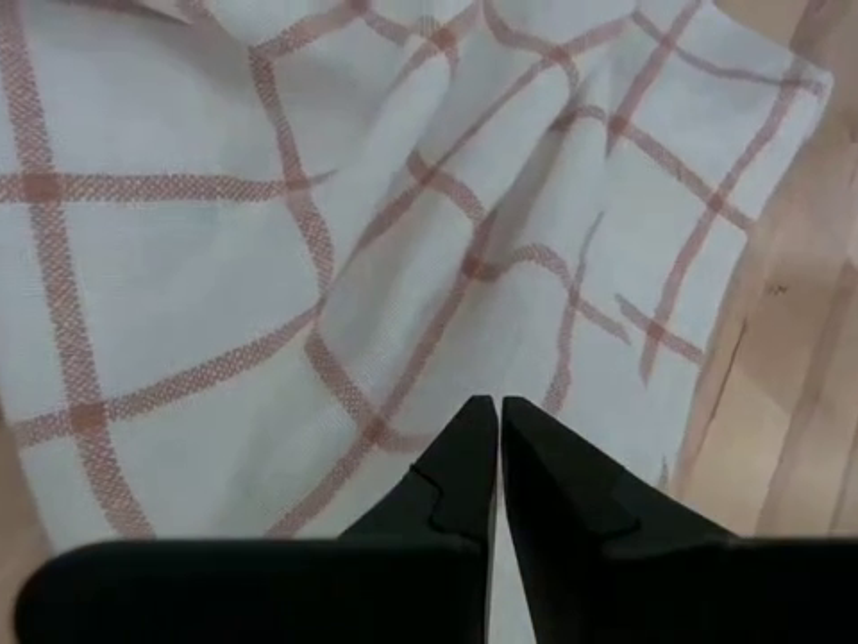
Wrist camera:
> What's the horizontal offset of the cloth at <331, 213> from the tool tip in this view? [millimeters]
Left: 48 mm.
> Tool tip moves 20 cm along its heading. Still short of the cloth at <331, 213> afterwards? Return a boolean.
False
